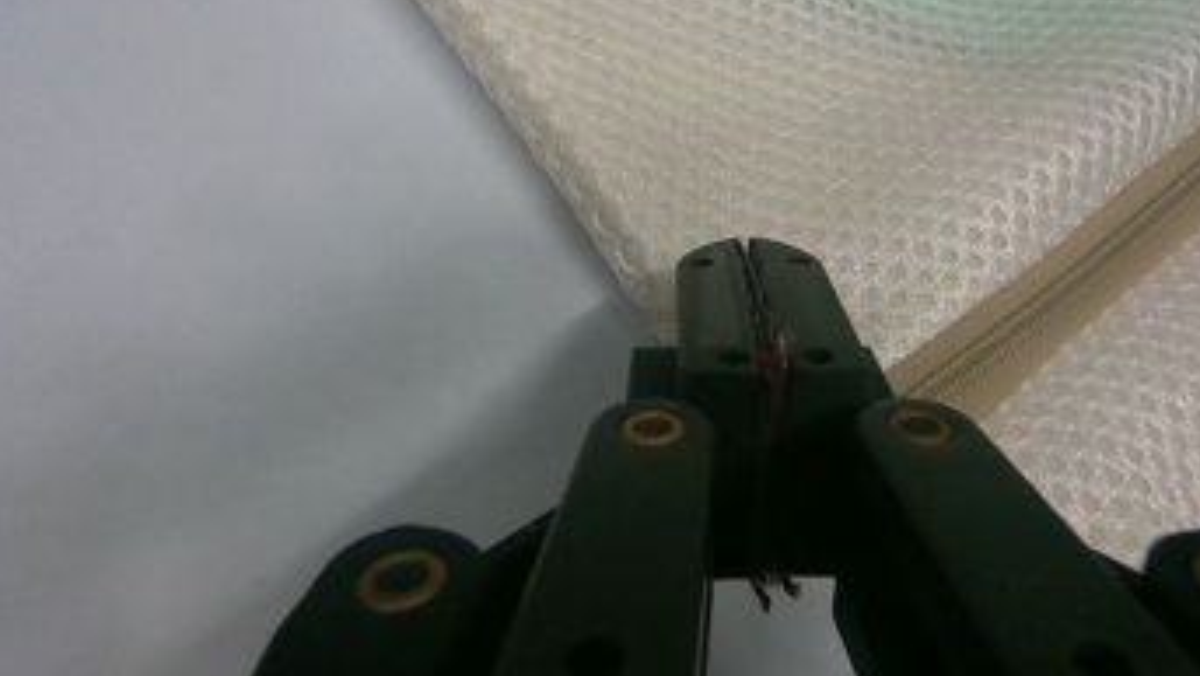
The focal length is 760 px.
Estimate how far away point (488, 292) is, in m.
0.112
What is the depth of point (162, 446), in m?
0.097
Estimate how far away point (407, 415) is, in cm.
10.3
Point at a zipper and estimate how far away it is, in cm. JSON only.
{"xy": [1156, 215], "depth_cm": 12.8}
